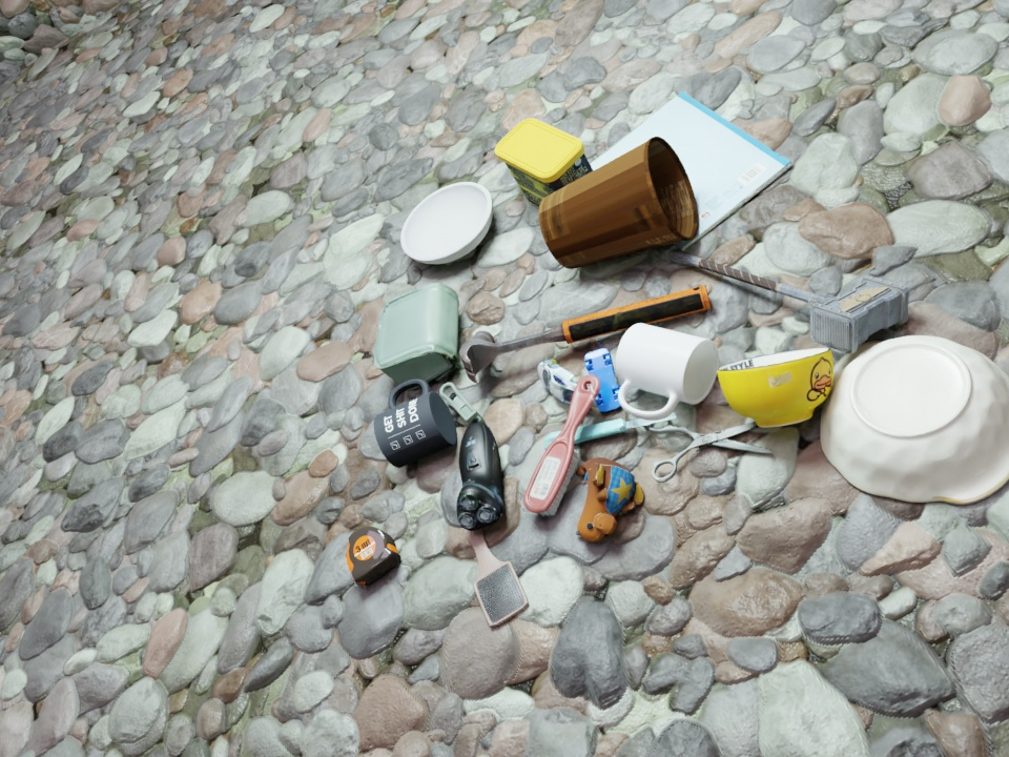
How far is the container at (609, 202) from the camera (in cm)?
122.2
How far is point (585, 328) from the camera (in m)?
1.147
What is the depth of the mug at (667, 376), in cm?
107.8
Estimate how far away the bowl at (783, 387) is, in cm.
99.4
